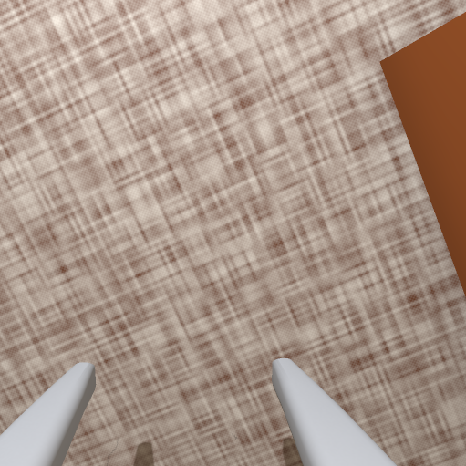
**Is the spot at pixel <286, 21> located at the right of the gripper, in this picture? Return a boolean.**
true

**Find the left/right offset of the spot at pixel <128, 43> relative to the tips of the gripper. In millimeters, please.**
32 mm left

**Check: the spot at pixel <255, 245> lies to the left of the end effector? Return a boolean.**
false

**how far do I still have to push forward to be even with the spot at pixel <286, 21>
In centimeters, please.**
9.5 cm

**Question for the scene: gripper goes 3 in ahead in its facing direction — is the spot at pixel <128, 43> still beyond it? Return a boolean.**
true

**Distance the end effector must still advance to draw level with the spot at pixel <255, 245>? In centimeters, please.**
9.3 cm

